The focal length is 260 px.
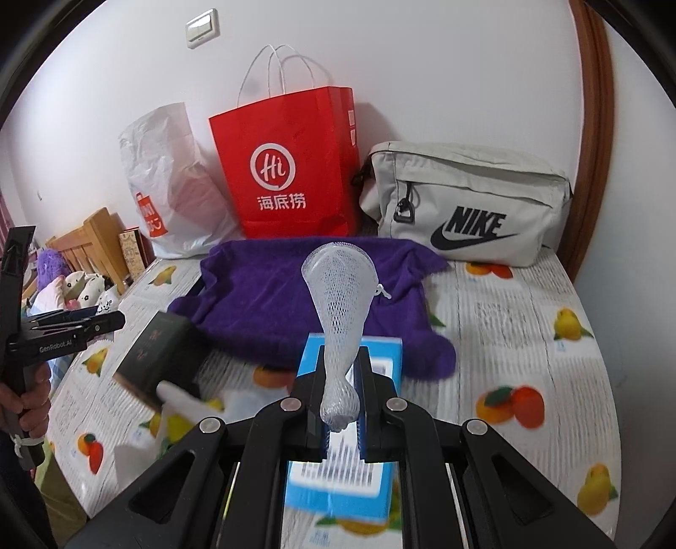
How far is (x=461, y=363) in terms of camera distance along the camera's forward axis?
0.866 feet

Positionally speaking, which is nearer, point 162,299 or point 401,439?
point 401,439

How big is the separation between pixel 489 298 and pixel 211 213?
20.35 inches

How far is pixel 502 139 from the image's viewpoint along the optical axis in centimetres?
36.8

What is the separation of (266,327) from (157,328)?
14.9 cm

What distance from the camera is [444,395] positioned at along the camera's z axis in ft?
0.79

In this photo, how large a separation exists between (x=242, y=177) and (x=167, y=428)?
0.41m

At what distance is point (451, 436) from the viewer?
0.208 feet

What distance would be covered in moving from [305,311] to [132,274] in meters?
0.92

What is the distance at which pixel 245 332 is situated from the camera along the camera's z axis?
0.29 metres

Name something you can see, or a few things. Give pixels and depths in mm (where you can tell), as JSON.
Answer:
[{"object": "dark box", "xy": [161, 354], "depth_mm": 236}, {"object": "blue box", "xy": [338, 477], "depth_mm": 145}, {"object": "white foam net sleeve", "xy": [340, 295]}]

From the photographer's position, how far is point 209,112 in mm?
434

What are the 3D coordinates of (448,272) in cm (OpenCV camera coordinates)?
(16.4, -2.3, 38.4)

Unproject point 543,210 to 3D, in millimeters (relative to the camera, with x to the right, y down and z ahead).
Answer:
(315, -121, 308)

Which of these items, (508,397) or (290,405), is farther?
(508,397)

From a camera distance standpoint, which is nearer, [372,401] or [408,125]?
[372,401]

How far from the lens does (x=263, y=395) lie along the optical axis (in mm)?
261

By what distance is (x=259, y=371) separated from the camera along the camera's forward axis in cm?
28.4
